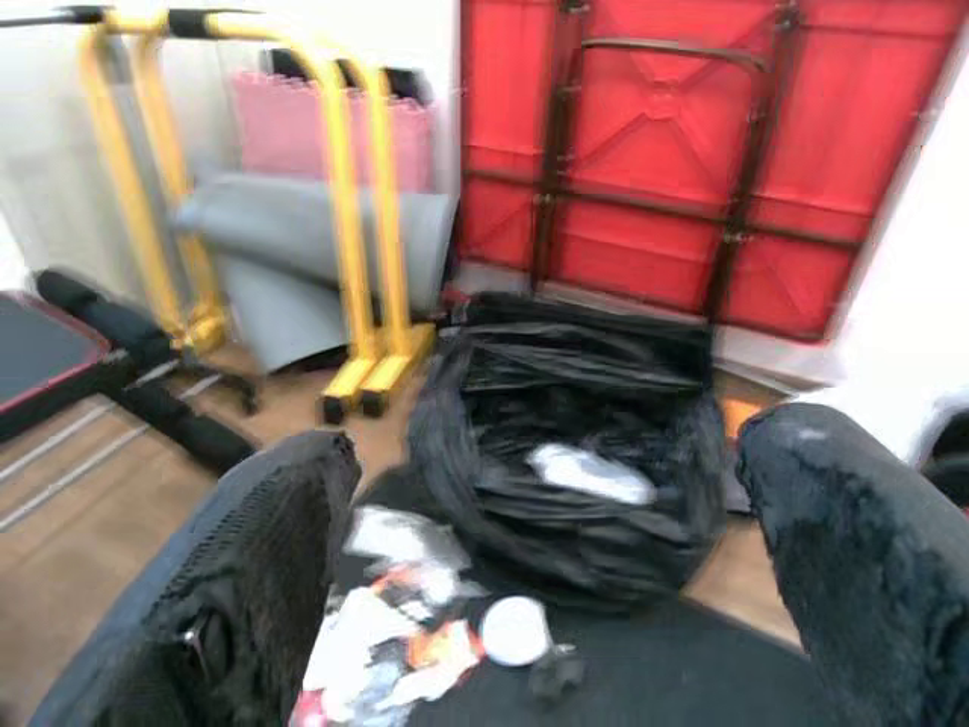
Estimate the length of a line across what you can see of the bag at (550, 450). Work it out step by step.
Real size ≈ 49.0 cm
Endpoints: (410, 428), (719, 478)
Size in the image = √((719 - 410)² + (478 - 428)²) = 313 px
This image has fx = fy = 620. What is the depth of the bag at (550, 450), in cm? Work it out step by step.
Distance = focal length · real size / size in the image = 620 · 49.0 / 313 = 97.1 cm
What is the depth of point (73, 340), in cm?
75.3
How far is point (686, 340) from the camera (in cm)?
109.9
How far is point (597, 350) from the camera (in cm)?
110.5
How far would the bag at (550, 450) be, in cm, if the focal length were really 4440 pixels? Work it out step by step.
Distance = focal length · real size / size in the image = 4440 · 49.0 / 313 = 695.1 cm
